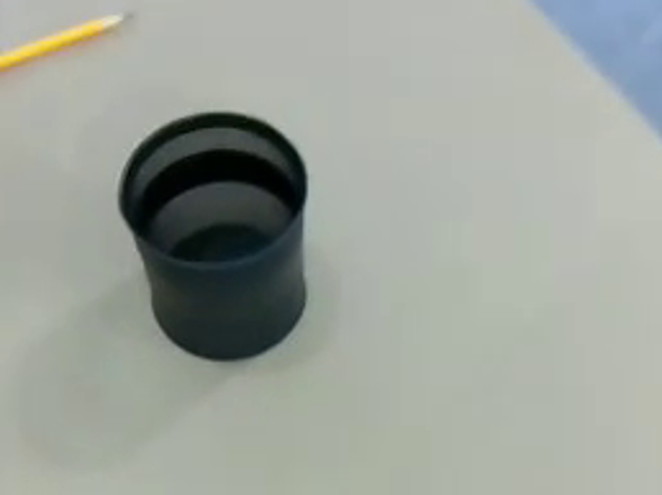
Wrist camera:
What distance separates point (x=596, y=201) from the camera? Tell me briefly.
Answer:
Point (x=596, y=201) appears at a camera distance of 529 mm.
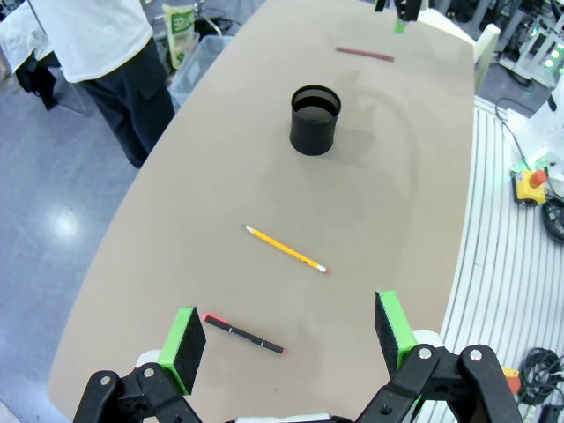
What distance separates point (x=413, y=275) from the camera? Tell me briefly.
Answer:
Point (x=413, y=275) appears at a camera distance of 497 mm.
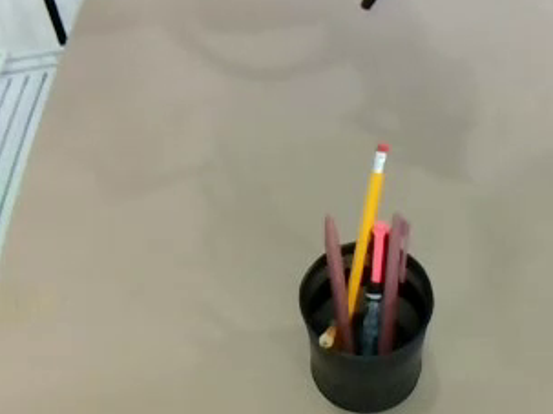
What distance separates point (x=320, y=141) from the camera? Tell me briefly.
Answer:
Point (x=320, y=141) appears at a camera distance of 614 mm.
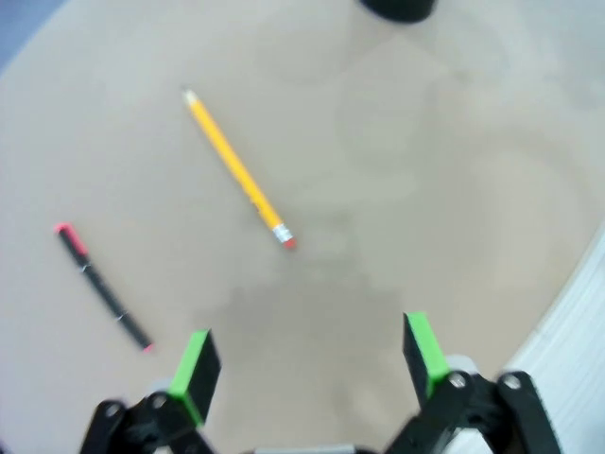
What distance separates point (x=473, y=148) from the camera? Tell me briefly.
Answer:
Point (x=473, y=148) appears at a camera distance of 262 mm.
